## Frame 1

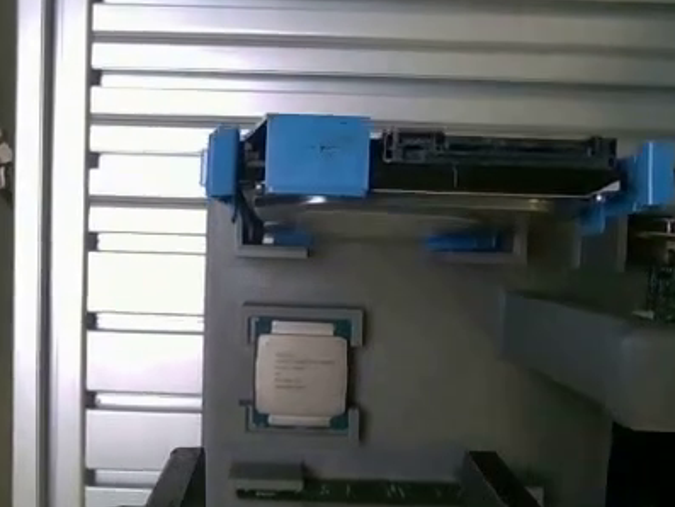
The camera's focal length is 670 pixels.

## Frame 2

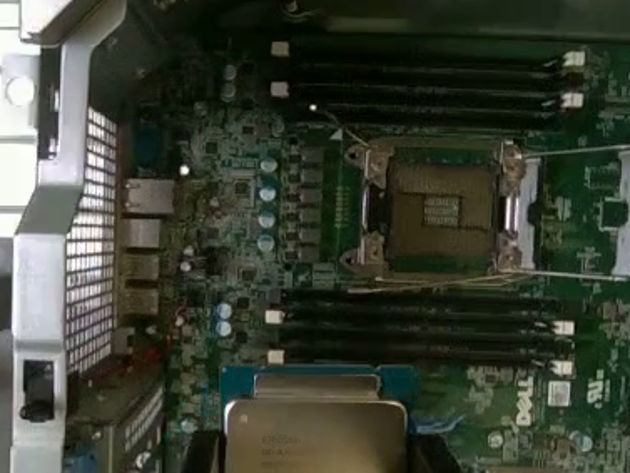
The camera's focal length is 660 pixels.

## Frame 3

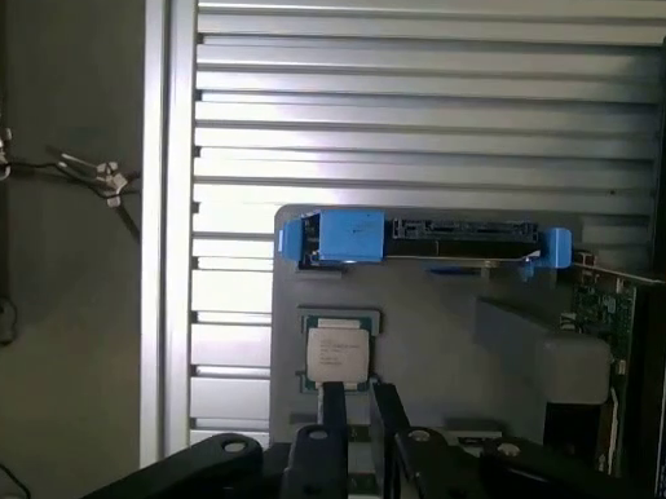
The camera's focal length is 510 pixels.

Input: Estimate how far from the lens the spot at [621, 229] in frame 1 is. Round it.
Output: 12 in
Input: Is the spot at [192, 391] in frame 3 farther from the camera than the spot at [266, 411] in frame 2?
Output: yes
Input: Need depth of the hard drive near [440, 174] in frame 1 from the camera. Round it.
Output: 7 in
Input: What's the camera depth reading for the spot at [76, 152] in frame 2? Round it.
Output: 8 in
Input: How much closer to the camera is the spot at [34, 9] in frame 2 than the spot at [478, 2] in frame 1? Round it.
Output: 5 in
